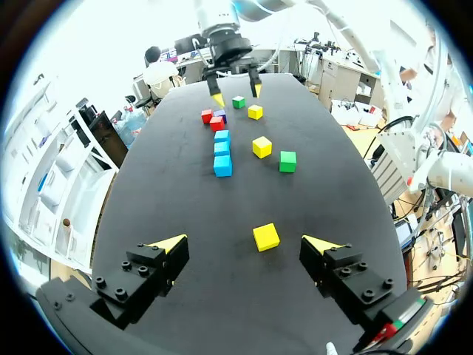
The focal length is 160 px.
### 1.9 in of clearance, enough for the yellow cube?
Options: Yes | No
Yes

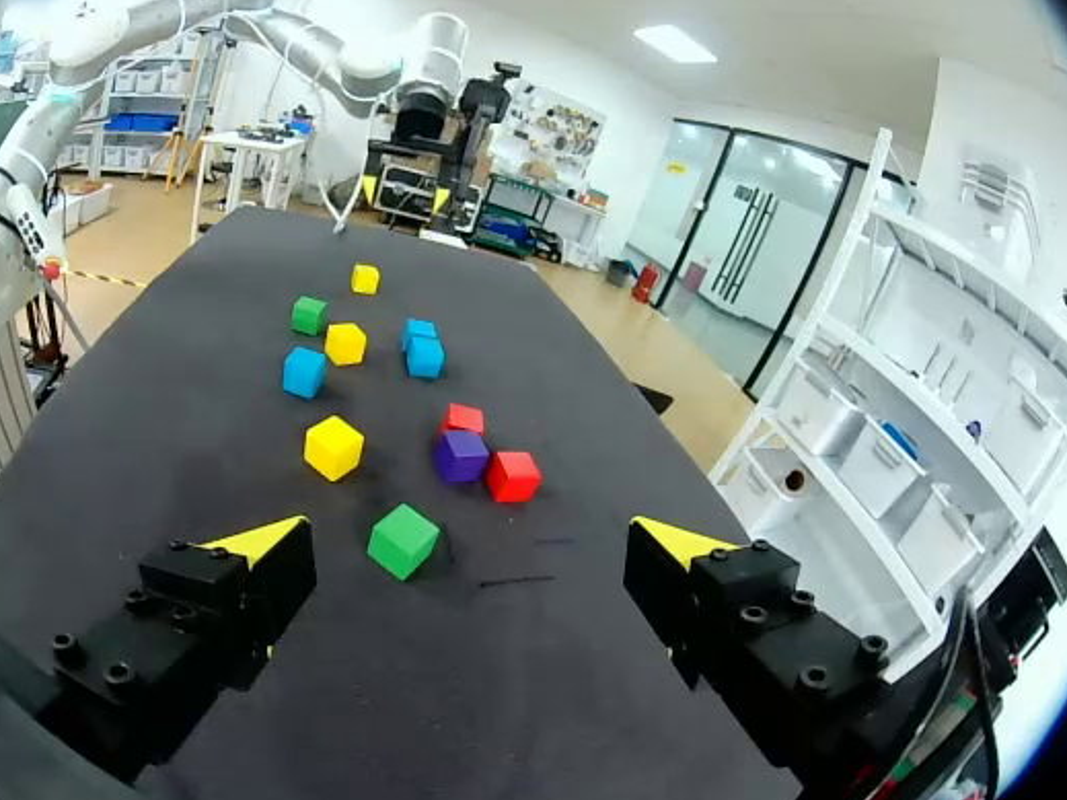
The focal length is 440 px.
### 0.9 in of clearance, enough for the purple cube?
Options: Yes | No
No

